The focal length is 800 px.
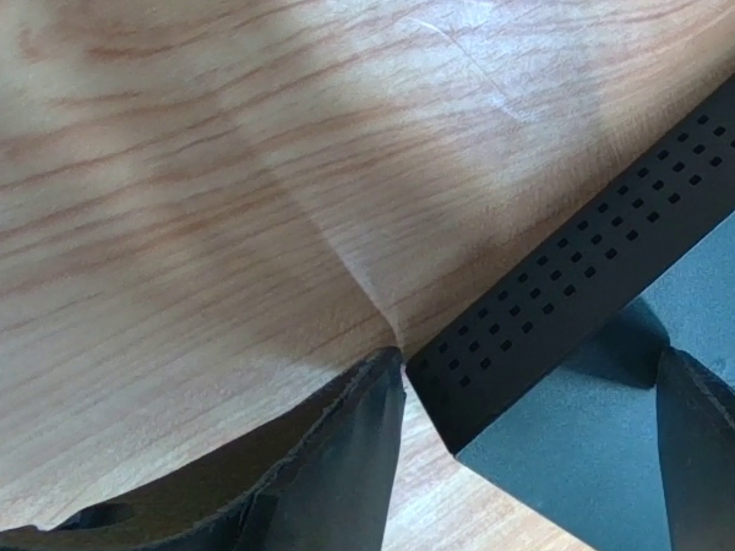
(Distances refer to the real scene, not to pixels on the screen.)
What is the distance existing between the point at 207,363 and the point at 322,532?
5.1cm

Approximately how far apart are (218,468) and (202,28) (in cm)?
5.6

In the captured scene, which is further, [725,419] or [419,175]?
[419,175]

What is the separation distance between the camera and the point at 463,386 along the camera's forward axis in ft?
0.47

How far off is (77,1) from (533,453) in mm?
101

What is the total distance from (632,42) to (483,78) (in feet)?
0.09

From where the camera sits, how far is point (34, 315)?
12.6cm

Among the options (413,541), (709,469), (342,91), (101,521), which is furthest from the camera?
(413,541)

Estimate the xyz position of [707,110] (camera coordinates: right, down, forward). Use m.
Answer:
(0.063, -0.031, 0.140)

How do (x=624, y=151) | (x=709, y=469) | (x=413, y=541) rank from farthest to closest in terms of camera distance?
1. (x=413, y=541)
2. (x=624, y=151)
3. (x=709, y=469)

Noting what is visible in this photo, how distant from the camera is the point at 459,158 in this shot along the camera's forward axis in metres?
0.13

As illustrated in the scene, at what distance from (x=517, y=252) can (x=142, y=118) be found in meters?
0.07

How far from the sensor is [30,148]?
11.3 centimetres

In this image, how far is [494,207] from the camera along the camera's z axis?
141 mm

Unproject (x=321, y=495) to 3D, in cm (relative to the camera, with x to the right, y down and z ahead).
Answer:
(-0.5, 2.6, 9.8)

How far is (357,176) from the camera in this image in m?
0.13

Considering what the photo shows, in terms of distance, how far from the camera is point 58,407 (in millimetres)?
137

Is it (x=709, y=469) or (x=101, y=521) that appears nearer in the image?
(x=101, y=521)

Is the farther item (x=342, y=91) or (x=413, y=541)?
(x=413, y=541)

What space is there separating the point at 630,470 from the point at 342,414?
0.259 feet

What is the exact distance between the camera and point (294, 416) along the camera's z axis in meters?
0.11

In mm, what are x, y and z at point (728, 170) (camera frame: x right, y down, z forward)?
(63, -19, 131)

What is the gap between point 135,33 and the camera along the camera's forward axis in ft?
0.35
